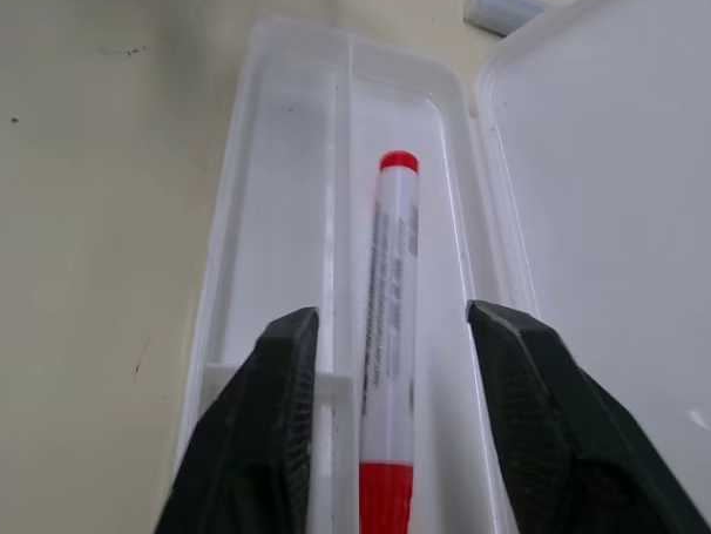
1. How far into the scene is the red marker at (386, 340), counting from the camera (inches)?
approx. 5.2 inches
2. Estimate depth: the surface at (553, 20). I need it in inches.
approx. 7.0 inches
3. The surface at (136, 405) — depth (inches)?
approx. 4.6 inches
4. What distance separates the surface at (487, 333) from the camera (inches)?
approx. 3.4 inches
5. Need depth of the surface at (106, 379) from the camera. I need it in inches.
approx. 4.7 inches
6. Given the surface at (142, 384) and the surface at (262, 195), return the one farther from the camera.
the surface at (262, 195)
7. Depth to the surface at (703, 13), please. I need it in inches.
approx. 5.1 inches
